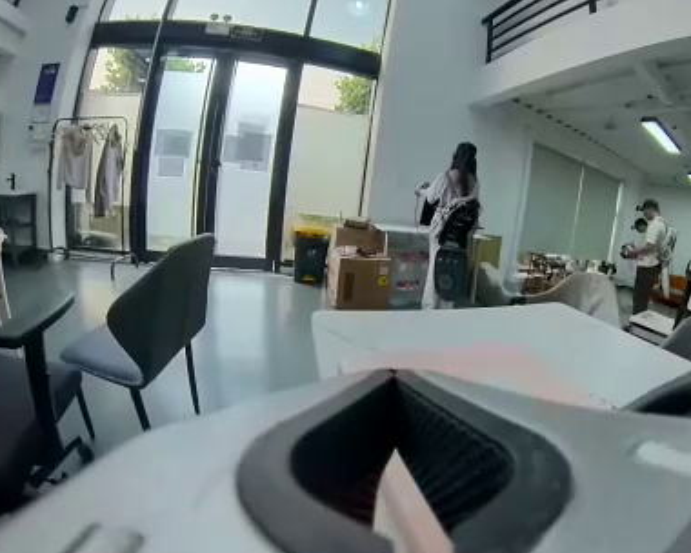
**Could you tell me how far apart the hall at <453, 195> and point <259, 377> really are, in feet?**
Approx. 6 feet.

**Give me the range from the camera to point <335, 211>. Report lengths in feet.**
Approx. 10 feet.

**distance camera the hall at <453, 195>
Report lengths in feet.**
Approx. 6 feet.

**Which is at less depth: point <259, 377> or point <360, 40>?**
Point <259, 377>.

**Tell me the distance between the camera and point <479, 53>. Report lengths in feet.**
Approx. 8 feet.

